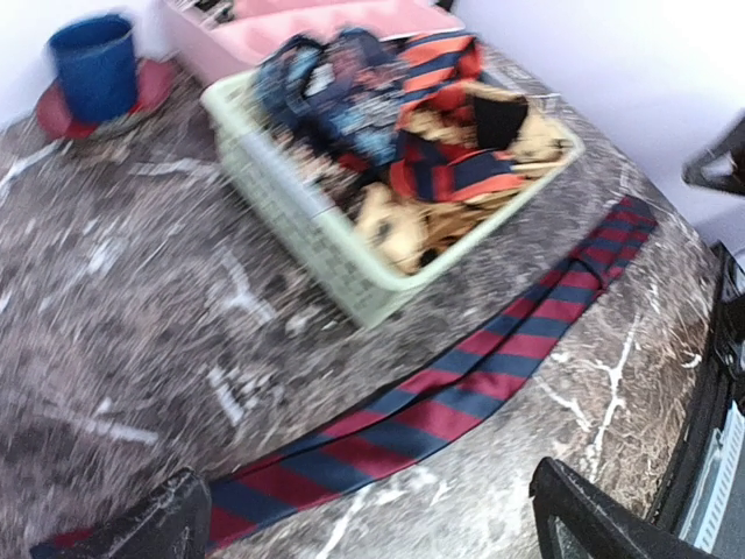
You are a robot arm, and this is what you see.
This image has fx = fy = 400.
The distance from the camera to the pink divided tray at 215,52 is 316 millimetres.
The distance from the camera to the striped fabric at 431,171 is 275 millimetres.
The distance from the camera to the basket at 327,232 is 213 millimetres.
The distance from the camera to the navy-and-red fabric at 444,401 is 250 millimetres.
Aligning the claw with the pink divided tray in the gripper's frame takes 142 millimetres to the left and 154 millimetres up.
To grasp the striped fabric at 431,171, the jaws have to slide right.
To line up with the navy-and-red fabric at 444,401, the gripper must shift right.
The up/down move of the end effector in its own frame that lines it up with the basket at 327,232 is 24 millimetres up.
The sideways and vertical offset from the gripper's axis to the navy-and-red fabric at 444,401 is 50 millimetres to the right and 86 millimetres down.
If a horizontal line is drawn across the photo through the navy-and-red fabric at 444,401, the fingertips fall below it.
